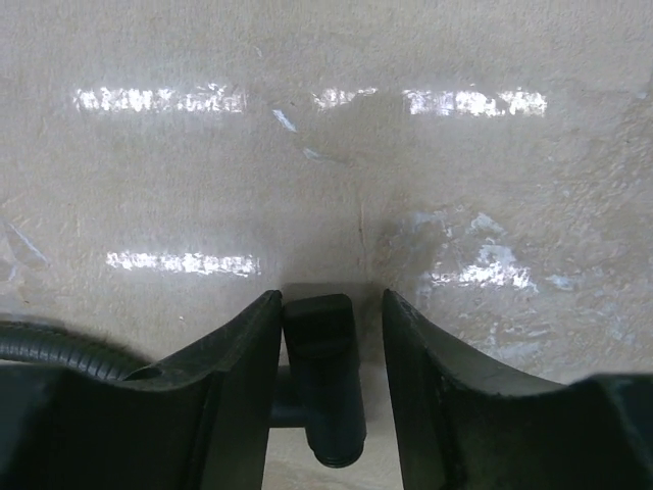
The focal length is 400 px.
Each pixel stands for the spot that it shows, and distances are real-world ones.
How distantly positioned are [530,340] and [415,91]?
0.10 metres

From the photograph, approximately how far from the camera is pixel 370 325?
155 mm

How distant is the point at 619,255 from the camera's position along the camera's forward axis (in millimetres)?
140

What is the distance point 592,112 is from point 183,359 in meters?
0.14

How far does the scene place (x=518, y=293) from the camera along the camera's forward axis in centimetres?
14.7

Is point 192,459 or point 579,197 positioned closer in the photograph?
point 192,459

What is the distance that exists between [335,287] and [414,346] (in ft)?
0.21

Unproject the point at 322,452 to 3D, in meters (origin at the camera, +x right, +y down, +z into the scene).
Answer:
(-0.004, 0.074, 0.147)

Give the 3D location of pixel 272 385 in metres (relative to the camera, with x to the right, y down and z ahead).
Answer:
(-0.020, 0.043, 0.128)

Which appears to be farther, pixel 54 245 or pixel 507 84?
pixel 54 245

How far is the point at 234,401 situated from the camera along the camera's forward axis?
0.08m

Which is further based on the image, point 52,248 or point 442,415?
point 52,248

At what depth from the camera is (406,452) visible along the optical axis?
10.2cm

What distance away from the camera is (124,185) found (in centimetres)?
14.7

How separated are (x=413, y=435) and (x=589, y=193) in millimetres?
102

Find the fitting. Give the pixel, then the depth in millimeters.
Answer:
(321, 357), 136 millimeters

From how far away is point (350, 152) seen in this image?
0.14 m

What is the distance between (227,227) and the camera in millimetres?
149
